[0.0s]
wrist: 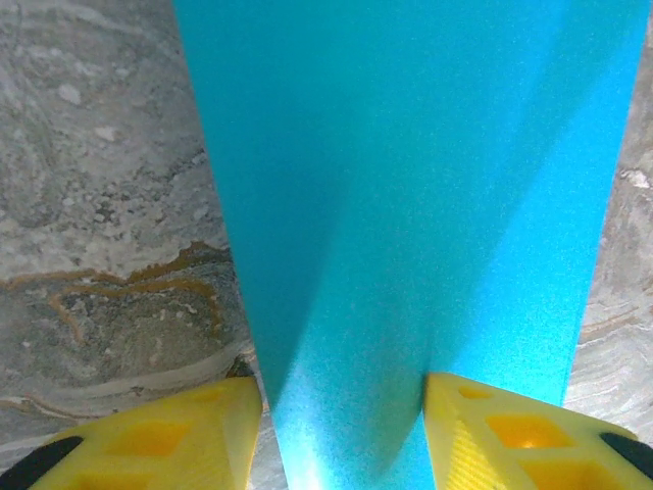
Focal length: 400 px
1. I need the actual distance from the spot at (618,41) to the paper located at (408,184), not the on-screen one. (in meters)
0.051 m.
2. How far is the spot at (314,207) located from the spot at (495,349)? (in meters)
0.061 m.
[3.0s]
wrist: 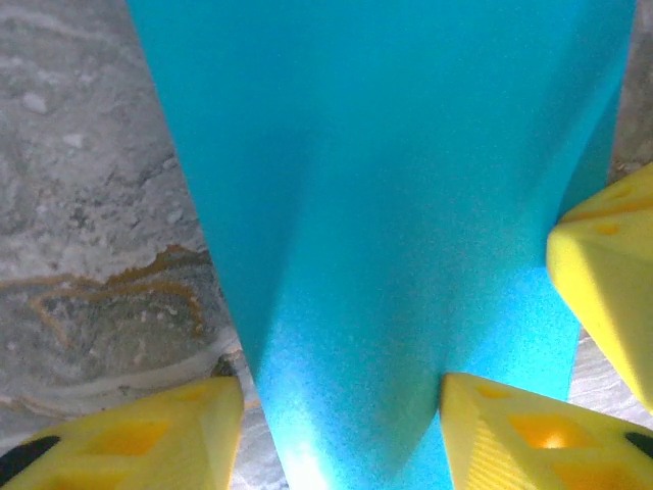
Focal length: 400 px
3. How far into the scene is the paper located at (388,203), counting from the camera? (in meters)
0.077 m.
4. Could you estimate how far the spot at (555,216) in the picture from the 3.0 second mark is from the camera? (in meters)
0.091 m.
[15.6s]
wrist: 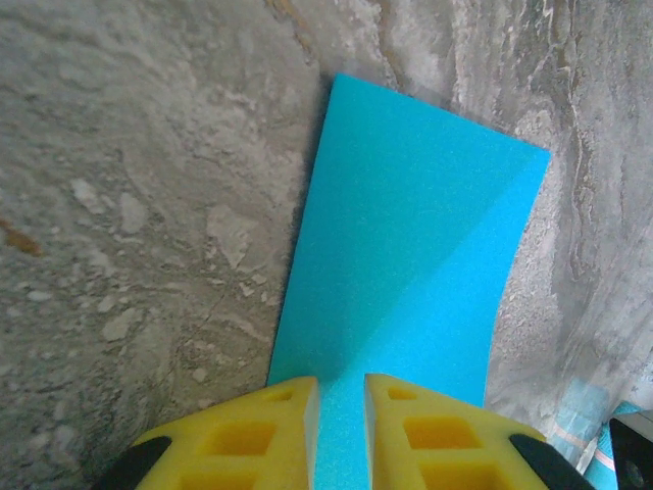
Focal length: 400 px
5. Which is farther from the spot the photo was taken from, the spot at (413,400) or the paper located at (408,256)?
The paper located at (408,256).
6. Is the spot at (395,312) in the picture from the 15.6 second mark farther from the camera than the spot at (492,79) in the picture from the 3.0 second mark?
Yes.
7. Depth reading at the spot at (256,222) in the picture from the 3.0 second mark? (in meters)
0.073 m.
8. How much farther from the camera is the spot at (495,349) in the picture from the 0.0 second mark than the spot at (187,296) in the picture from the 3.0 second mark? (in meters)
0.021 m.
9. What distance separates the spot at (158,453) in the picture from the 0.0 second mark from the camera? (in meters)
0.069 m.
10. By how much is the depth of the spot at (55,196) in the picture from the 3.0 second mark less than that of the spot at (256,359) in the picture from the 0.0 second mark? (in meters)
0.023 m.
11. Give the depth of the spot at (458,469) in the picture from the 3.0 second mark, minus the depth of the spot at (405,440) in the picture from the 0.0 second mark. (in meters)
-0.021 m.
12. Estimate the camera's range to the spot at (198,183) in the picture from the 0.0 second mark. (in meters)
0.069 m.
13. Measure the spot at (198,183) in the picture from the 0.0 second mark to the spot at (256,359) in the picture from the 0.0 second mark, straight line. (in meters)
0.041 m.
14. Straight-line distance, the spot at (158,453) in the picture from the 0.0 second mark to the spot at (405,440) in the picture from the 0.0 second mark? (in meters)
0.060 m.
